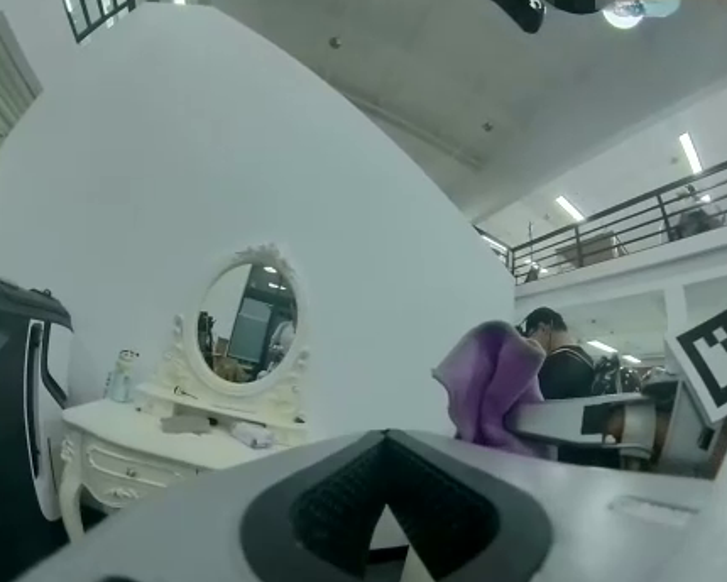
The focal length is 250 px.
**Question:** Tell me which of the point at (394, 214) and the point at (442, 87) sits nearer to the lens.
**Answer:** It looks like the point at (394, 214) is nearer.

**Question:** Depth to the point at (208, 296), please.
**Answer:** Somewhere near 3.7 feet.

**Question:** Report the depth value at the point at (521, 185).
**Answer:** It's roughly 13.9 feet from the lens.

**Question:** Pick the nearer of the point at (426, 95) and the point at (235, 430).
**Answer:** The point at (235, 430).

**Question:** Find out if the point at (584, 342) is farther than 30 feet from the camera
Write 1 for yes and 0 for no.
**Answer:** 0

